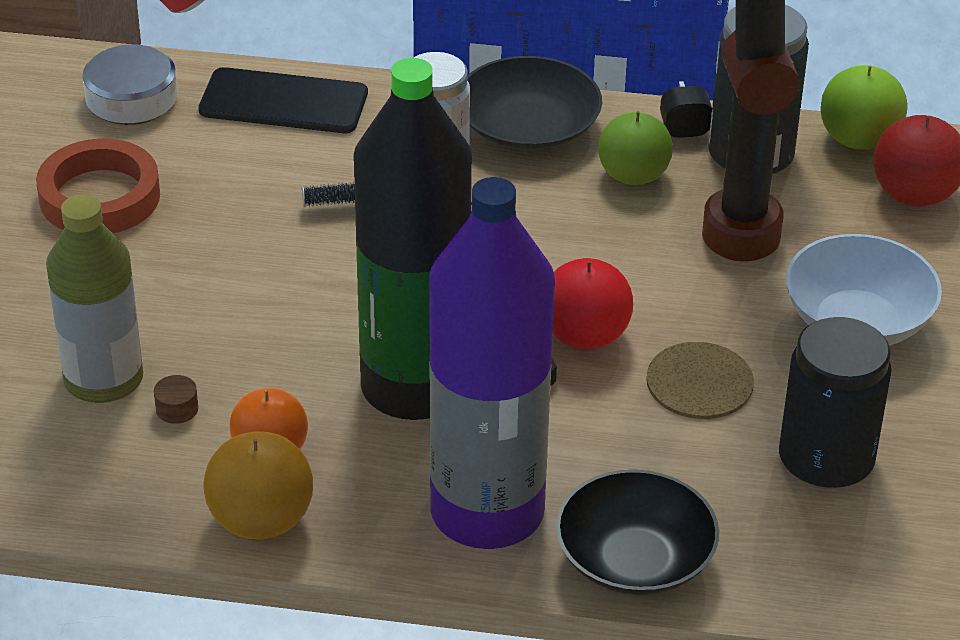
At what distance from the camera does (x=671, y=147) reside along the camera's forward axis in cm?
207.0

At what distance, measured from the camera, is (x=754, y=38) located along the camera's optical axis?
6.137 feet

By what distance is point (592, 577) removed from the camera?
5.583 feet

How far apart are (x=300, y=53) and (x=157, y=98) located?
1442mm

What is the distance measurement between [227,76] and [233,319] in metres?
0.330

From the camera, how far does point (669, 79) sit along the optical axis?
3293mm

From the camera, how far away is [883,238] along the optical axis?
6.478 feet

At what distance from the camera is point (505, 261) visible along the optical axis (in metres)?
1.599

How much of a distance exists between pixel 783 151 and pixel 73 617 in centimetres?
110.3

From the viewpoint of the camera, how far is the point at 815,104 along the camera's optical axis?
348.3 cm

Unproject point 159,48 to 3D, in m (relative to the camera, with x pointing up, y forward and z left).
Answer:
(0.259, 2.235, 0.306)

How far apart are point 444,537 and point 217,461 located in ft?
0.596

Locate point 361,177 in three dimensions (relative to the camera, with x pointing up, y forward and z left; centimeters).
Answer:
(10.5, 172.7, 8.7)

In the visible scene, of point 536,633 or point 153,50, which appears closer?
point 536,633

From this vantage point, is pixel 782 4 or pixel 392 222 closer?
pixel 392 222

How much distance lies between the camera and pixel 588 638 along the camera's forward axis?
1.727 metres
